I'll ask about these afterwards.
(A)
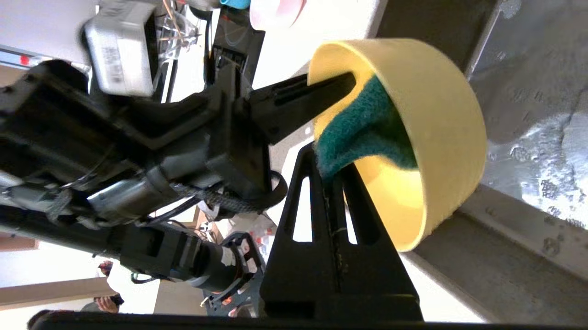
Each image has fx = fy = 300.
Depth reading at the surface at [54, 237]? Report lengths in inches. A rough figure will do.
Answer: around 13 inches
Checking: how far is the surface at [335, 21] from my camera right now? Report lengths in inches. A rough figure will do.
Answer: around 16 inches
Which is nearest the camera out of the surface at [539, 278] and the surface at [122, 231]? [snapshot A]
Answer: the surface at [539, 278]
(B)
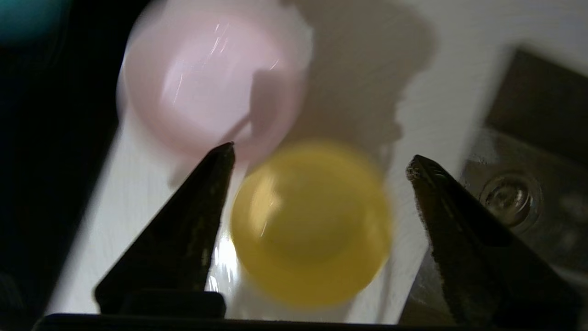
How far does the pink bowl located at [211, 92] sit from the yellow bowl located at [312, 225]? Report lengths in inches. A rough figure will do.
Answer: around 6 inches
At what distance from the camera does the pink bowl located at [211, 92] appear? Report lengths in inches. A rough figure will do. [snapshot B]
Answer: around 10 inches
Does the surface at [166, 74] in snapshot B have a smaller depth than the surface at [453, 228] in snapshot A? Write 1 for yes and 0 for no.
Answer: 1
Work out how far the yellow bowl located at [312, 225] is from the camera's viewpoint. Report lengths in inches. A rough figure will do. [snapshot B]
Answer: around 11 inches
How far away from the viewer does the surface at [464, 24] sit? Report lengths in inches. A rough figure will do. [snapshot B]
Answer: around 11 inches
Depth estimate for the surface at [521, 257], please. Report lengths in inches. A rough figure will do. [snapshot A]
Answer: around 14 inches
